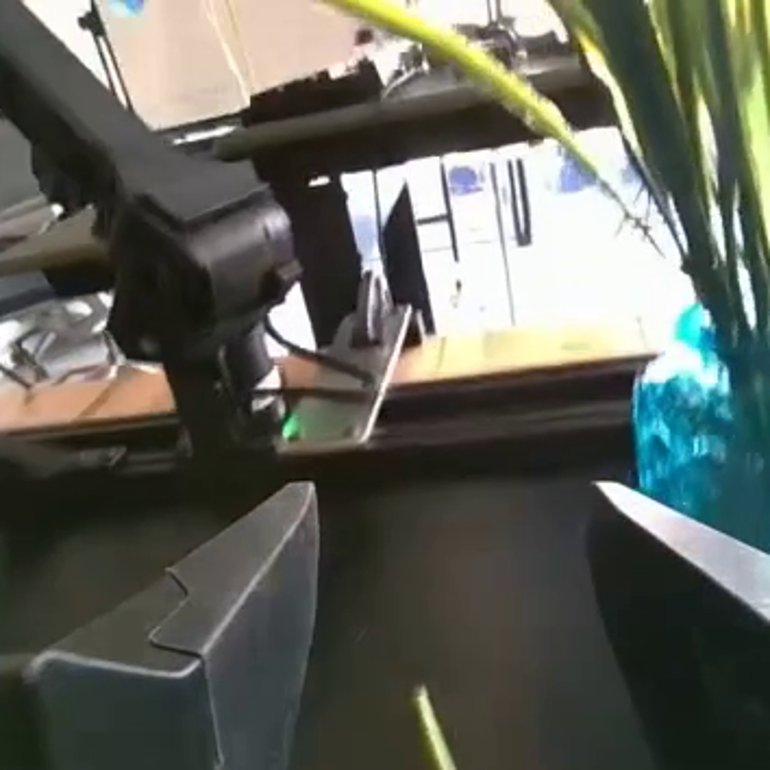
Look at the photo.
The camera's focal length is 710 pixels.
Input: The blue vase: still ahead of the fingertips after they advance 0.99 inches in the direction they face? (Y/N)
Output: Y
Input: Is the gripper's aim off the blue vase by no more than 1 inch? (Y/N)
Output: N
